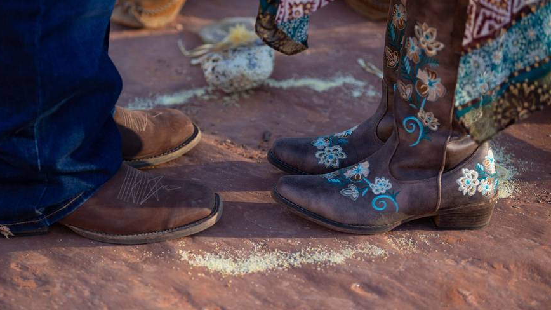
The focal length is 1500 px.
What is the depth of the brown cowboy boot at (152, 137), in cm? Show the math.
Endpoints: (121, 137), (201, 137)
Physical size ≈ 10.6 cm
Size in the image = 201 − 121 = 80 px
Distance = focal length × physical size / size in the image = 1500 × 10.6 / 80 = 198.8 cm
